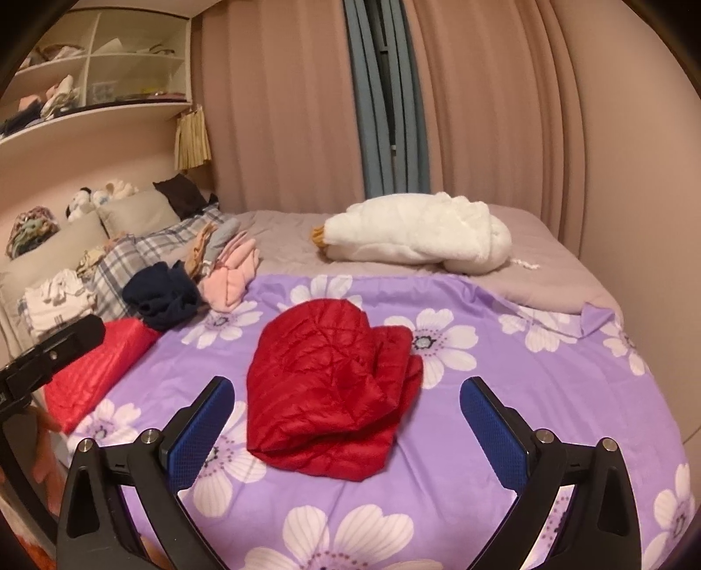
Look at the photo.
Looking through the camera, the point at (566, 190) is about 41in away.
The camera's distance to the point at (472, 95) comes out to 37in.
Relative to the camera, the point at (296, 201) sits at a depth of 60in.
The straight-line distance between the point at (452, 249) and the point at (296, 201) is 44in.
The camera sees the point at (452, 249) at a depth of 27in.
